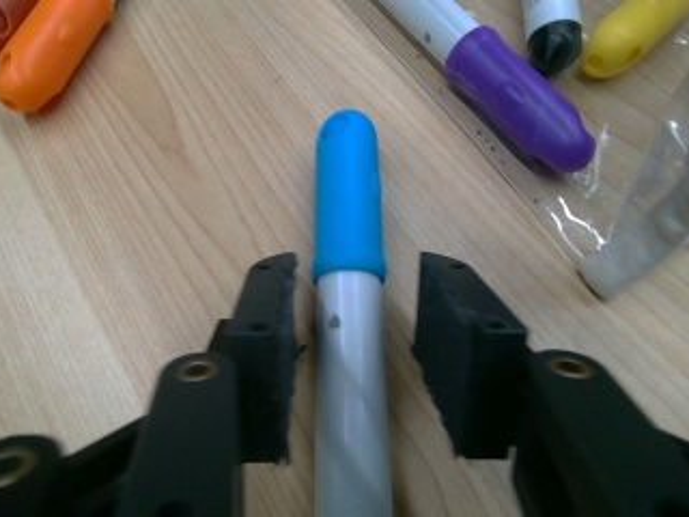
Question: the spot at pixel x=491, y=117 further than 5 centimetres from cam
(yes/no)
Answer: Yes

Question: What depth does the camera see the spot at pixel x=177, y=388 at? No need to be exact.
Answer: 6 centimetres

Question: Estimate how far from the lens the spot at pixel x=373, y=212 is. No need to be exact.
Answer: 11 centimetres

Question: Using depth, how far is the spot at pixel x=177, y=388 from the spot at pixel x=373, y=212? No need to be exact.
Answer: 6 centimetres

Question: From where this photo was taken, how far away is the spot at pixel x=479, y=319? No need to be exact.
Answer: 7 centimetres

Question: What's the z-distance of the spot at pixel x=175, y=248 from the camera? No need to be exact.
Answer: 12 centimetres

